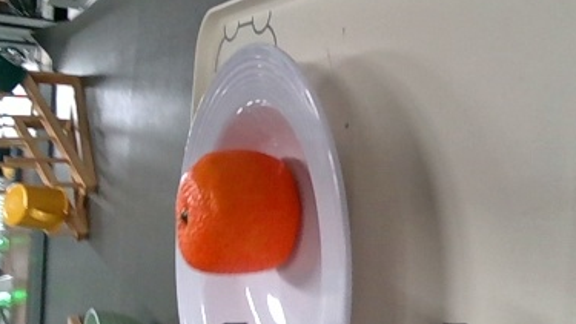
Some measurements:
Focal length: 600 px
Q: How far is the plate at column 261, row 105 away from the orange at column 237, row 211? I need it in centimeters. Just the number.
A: 5.6
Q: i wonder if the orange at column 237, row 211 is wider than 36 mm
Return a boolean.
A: True
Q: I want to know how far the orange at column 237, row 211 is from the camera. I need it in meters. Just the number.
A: 0.293
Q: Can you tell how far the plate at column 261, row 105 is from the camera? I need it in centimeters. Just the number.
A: 30.6
